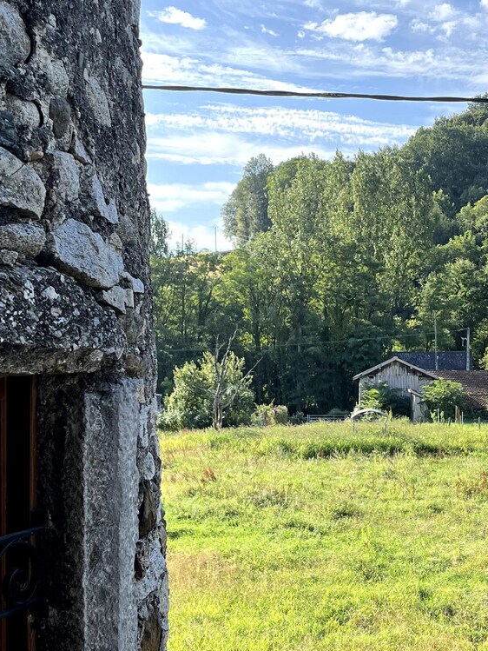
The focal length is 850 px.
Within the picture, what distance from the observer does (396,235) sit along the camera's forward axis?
58.7 m

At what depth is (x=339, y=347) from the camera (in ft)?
158

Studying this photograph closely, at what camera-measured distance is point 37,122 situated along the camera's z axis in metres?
1.66

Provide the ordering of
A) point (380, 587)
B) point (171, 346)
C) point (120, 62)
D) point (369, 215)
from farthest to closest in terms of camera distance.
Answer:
point (369, 215), point (171, 346), point (380, 587), point (120, 62)

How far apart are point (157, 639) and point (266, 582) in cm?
1174

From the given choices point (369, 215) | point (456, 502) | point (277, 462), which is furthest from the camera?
point (369, 215)

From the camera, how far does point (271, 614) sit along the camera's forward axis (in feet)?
39.4

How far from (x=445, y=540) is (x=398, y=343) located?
32.9m

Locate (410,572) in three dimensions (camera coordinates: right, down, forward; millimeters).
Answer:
(2832, 4202, 14149)

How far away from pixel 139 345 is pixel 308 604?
11239 millimetres

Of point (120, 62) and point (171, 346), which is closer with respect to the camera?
point (120, 62)

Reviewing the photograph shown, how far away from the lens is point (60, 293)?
1.66 meters

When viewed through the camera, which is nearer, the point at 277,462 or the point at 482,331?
the point at 277,462

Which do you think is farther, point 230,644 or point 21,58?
point 230,644

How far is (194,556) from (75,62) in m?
13.5

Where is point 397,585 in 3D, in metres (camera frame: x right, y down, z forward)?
(2.47, 4.19, 13.40)

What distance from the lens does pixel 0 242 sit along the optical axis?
5.00 ft

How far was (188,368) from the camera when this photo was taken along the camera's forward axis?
36.9m

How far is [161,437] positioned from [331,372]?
62.5 ft

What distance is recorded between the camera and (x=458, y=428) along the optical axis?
2769 cm

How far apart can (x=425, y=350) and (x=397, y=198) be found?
1700 cm

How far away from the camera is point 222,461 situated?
23.5 m

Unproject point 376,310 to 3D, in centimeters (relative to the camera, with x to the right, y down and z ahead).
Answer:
(812, -83, 5234)
